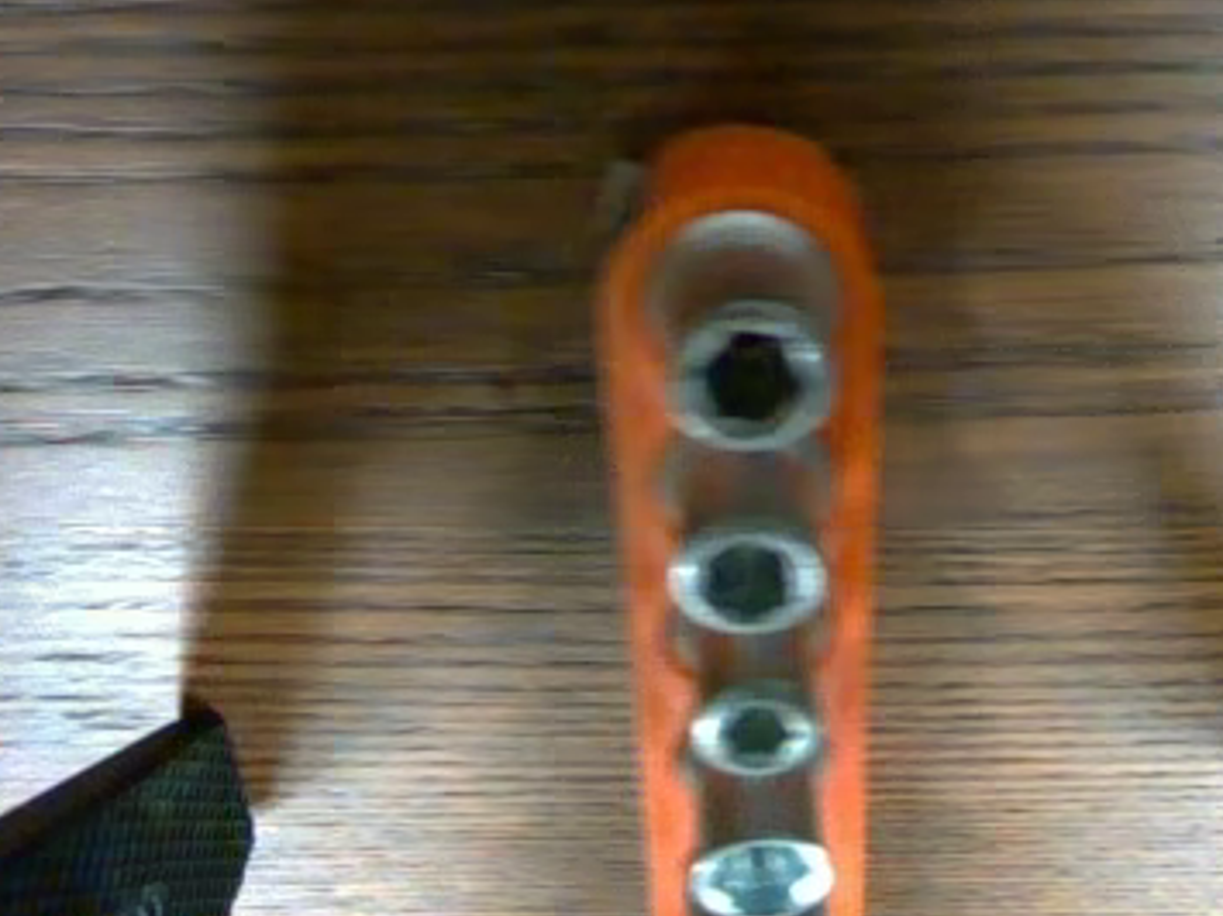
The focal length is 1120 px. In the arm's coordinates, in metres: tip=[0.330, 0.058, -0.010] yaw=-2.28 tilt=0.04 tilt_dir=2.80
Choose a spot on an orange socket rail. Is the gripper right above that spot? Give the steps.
Orange socket rail: at (732, 167)
Where the gripper would land: (769, 773)
Offset right in the picture ≈ -0.002 m
Offset up in the picture ≈ 0.054 m
Picture right, in the arm's axes = (cos(yaw), sin(yaw)) = (cos(-2.28), sin(-2.28)) = (-0.651, -0.759)
Picture up, in the arm's axes = (-sin(yaw), cos(yaw)) = (0.759, -0.651)
Move = offset right * picture right + offset up * picture up = -0.002 * (-0.651, -0.759) + 0.054 * (0.759, -0.651) = (0.042, -0.034) m
Goal = tip + move = (0.330, 0.058) + (0.042, -0.034) = (0.372, 0.024) m
Length of the move = sqrt(0.042^2 + (-0.034)^2) = 0.054 m
Lined up (within 0.02 m)? 0.054 >= 0.02, so no
